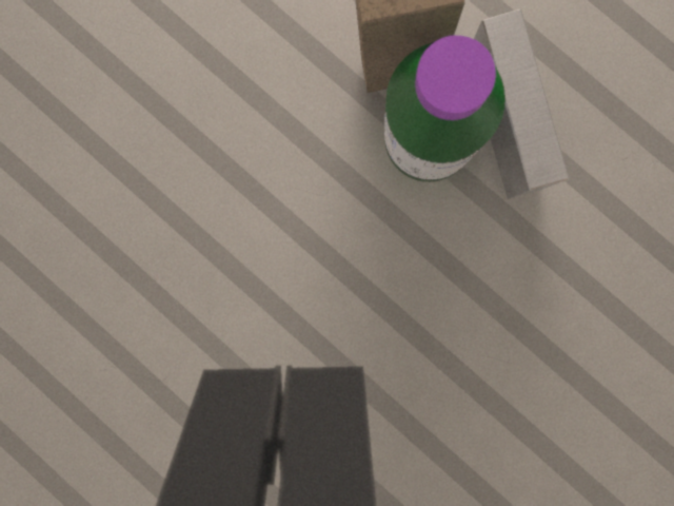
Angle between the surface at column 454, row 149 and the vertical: 27 degrees
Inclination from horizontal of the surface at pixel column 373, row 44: 90 degrees
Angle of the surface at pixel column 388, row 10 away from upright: 89 degrees
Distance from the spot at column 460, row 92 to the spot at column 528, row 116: 8.9 centimeters
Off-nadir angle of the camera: 4 degrees
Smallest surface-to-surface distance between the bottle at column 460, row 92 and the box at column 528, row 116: 0.8 centimeters
